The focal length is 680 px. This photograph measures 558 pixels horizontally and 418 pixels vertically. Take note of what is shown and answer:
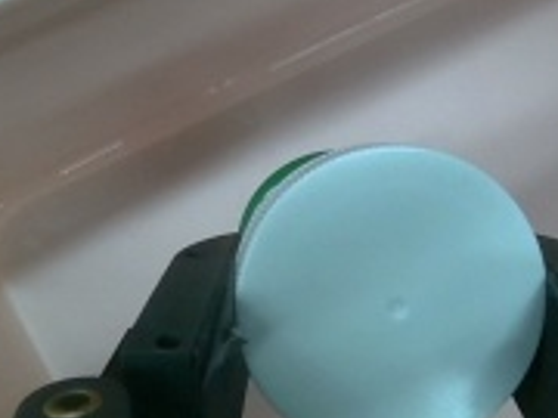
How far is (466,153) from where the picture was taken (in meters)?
0.20

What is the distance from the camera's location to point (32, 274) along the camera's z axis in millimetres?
196

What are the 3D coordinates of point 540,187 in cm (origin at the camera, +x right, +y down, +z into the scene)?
(8.1, -0.7, 20.4)

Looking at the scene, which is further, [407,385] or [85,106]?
[85,106]

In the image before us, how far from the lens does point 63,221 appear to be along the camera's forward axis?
19.6 centimetres

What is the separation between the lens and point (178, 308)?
0.08 metres

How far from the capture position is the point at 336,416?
8.6cm

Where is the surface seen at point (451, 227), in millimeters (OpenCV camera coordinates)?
(22, 2, 86)

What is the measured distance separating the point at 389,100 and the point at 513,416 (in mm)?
107

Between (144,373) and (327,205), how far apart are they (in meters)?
0.03

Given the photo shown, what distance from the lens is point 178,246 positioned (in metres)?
0.20

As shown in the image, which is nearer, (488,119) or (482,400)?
(482,400)

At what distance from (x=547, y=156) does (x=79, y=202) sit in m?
0.14

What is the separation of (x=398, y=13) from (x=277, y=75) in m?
0.04

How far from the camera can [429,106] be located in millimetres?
201

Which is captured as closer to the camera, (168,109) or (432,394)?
(432,394)

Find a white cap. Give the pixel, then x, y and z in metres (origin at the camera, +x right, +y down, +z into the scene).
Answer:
[385,301], at (0.014, 0.012, 0.086)

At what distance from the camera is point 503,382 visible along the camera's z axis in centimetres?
8.7
